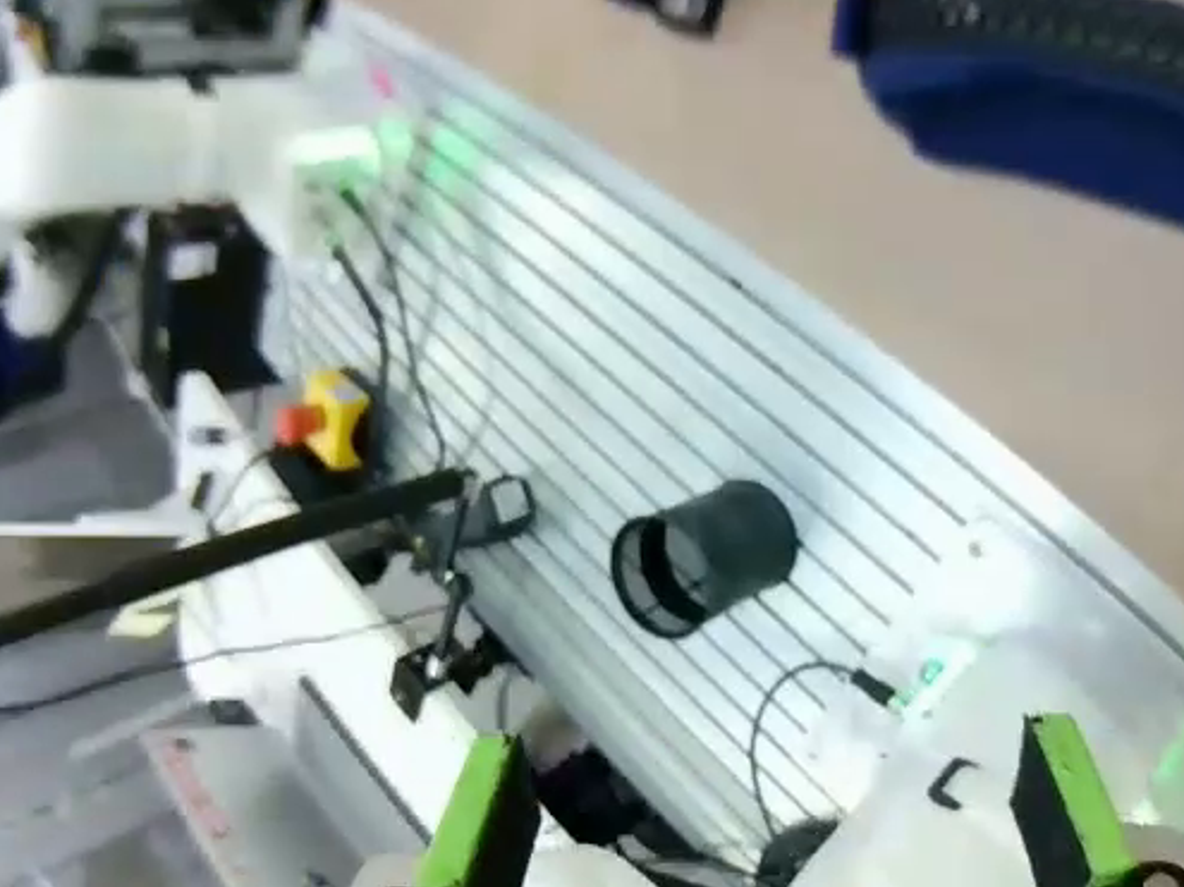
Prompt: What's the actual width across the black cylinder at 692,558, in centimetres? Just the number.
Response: 7.2

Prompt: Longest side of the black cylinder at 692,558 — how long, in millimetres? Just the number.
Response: 124

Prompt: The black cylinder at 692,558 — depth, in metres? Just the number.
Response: 0.529

